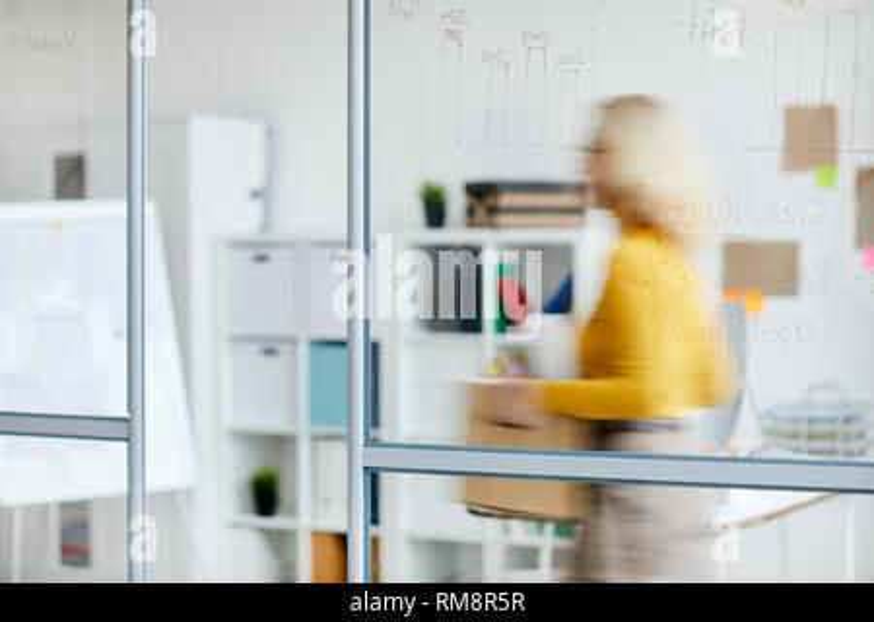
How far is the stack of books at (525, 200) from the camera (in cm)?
402.7
